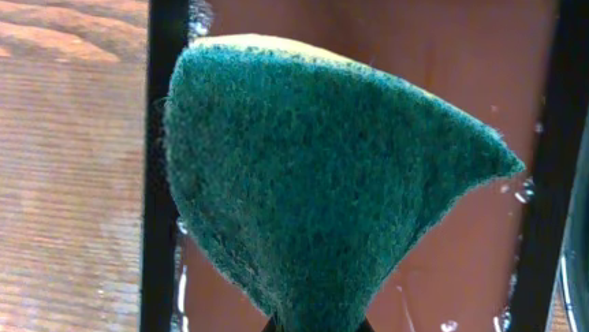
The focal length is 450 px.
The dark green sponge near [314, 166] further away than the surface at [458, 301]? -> no
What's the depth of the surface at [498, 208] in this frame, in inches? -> about 8.5 in
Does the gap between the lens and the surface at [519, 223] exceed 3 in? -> yes
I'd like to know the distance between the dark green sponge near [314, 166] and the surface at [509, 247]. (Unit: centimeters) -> about 18.0 cm
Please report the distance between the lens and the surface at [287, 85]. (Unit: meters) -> about 0.077 m
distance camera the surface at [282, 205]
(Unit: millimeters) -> about 78 mm
